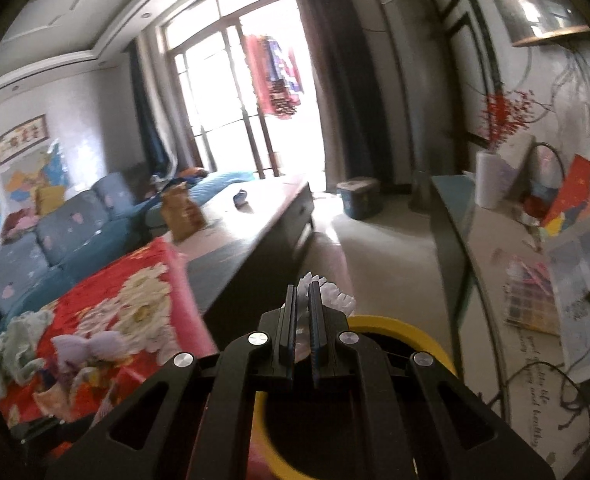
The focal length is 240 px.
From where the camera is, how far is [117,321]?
1.171 ft

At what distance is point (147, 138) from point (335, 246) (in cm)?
246.1

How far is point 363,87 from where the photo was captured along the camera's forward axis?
1485 mm

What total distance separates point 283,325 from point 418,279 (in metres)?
1.153

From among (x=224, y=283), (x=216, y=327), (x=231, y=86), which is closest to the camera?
(x=216, y=327)

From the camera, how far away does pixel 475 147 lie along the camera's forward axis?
3.670ft

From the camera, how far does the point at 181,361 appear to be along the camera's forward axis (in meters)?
0.063

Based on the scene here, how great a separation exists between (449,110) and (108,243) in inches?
112.71

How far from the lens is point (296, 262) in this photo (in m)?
1.305

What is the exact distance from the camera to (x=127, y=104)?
236.6 cm

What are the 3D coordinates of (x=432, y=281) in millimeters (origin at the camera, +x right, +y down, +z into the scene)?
(664, 203, 1009)

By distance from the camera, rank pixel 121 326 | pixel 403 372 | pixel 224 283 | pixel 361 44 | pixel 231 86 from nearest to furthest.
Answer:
pixel 403 372 < pixel 121 326 < pixel 224 283 < pixel 361 44 < pixel 231 86

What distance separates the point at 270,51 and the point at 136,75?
1689mm

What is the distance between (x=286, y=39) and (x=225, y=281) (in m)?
2.743

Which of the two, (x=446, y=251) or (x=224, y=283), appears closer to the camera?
(x=224, y=283)

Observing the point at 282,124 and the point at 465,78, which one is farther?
the point at 282,124

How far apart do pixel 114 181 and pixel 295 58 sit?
264.5cm

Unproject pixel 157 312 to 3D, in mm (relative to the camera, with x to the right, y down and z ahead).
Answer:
(-243, 129, 359)

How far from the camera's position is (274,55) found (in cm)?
206.9

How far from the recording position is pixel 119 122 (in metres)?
2.426

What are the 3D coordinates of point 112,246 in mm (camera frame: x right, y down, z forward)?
(-1615, 62, 1656)

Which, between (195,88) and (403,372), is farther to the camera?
(195,88)

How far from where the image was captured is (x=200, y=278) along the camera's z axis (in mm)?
729
